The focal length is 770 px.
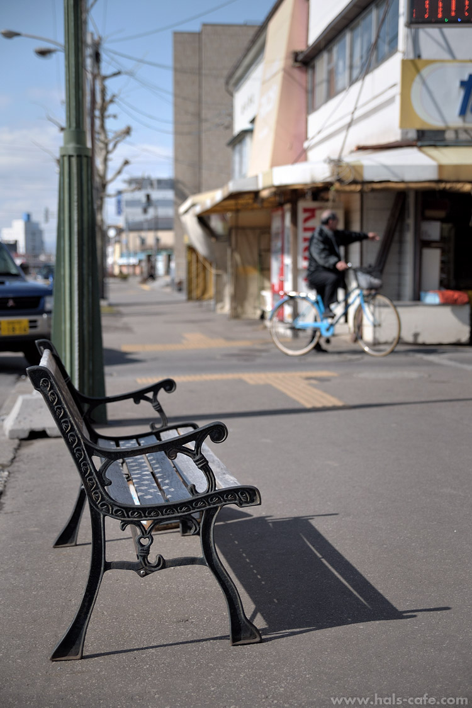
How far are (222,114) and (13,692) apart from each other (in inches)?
1734

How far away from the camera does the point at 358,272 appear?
11.4 metres

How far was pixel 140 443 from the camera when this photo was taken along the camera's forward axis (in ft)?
13.6

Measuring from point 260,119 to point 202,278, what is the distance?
11952 millimetres

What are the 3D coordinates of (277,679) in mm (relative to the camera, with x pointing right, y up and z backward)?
(146, -1135, -2680)

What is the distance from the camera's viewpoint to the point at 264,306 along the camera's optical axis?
20188 millimetres

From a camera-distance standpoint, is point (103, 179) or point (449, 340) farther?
point (103, 179)

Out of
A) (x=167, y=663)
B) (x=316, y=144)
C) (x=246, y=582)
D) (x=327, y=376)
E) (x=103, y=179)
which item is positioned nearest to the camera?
(x=167, y=663)

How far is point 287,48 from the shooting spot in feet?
62.0

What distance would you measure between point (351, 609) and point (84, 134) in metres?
4.90

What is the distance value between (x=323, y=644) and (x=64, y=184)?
4893 mm

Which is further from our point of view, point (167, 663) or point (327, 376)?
point (327, 376)

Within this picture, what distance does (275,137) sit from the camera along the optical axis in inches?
752

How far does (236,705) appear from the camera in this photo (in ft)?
8.25

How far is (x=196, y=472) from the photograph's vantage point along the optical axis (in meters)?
3.58

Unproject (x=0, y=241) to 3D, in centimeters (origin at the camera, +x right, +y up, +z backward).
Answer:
(-396, 188, -1290)

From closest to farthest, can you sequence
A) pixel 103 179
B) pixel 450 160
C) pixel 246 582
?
pixel 246 582
pixel 450 160
pixel 103 179

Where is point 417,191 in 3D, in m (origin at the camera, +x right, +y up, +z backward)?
(3.18, 2.84, -13.44)

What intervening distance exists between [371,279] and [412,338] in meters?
2.20

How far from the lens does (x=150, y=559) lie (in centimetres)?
391

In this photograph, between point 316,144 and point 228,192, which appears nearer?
point 228,192

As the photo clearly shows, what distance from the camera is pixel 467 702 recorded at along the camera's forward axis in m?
2.48

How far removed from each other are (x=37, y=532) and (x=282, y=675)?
2041 millimetres
